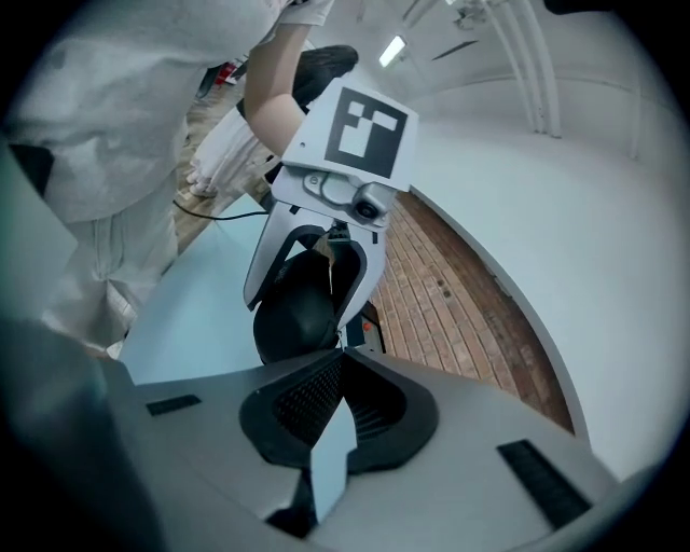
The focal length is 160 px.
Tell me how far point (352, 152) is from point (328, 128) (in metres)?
0.022

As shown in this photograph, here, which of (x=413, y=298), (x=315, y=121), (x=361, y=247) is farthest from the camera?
(x=413, y=298)

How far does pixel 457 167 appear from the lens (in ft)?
3.175

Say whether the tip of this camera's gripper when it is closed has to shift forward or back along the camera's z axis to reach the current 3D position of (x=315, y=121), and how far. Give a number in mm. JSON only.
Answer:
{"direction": "back", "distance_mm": 26}

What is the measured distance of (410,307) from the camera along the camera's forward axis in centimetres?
77.6

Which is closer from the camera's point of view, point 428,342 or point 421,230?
point 428,342

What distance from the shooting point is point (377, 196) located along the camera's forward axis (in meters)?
0.111

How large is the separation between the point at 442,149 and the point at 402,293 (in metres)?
1.511

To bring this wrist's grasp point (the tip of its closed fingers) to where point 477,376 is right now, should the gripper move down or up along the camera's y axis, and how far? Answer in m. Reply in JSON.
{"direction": "down", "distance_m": 0.334}

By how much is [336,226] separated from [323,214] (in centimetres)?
2.1

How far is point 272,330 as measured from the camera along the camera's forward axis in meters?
0.128

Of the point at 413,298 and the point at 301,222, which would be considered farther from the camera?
the point at 413,298

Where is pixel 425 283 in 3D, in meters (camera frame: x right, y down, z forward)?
(0.417, 0.062, 0.803)

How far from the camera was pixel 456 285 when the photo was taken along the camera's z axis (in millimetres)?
692

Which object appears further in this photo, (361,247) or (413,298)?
(413,298)

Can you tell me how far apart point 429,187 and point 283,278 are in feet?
4.202

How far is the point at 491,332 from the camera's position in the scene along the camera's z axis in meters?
0.492

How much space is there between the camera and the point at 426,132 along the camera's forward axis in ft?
5.687

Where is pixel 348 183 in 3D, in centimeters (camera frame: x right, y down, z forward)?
(0.2, -6.6, 11.4)

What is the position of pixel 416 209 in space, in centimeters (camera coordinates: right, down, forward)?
(55.9, -48.6, 118.3)

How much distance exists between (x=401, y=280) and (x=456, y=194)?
645mm

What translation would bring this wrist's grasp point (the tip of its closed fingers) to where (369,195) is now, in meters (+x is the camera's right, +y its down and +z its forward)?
(0.024, -0.107, 0.003)

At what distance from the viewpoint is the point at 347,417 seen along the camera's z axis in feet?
1.327

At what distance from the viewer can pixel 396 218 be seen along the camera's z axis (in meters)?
1.274

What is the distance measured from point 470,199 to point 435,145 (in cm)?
117.3

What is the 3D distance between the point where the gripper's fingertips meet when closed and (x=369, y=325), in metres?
0.613

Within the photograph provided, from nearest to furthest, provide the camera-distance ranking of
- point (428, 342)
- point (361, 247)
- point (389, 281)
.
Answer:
1. point (361, 247)
2. point (428, 342)
3. point (389, 281)
